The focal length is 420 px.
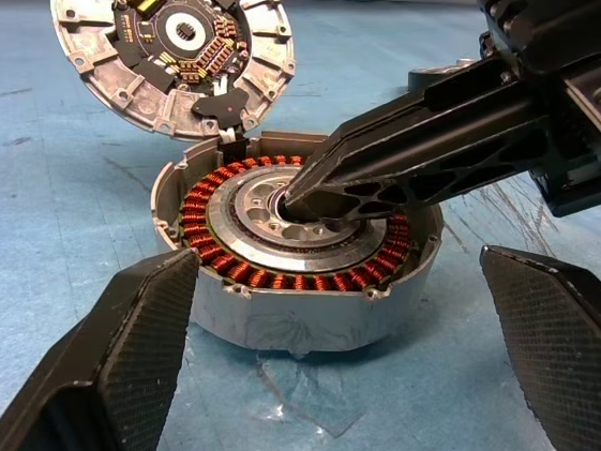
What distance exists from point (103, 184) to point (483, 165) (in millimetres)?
159

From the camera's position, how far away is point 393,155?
112 mm

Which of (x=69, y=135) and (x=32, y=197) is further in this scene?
(x=69, y=135)

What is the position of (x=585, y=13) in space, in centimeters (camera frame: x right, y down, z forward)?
(5.7, -4.3, 8.3)

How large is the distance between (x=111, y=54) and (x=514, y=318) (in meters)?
0.153

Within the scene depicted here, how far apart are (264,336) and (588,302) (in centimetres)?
7.9

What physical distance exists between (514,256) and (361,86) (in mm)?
281

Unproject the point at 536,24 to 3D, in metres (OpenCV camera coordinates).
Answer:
(0.049, -0.042, 0.087)

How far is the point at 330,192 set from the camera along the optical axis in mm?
124

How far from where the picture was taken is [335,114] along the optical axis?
0.948ft

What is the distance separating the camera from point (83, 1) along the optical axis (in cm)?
14.8

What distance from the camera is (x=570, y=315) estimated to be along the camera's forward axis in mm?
71

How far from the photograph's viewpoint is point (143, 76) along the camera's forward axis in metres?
0.156

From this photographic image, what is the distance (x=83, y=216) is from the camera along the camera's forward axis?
0.171 meters

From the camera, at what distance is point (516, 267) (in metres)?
0.089

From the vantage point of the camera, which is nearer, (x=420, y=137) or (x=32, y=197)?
(x=420, y=137)

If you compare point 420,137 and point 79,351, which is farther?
point 420,137

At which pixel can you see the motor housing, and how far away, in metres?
[294,256], 0.125 metres
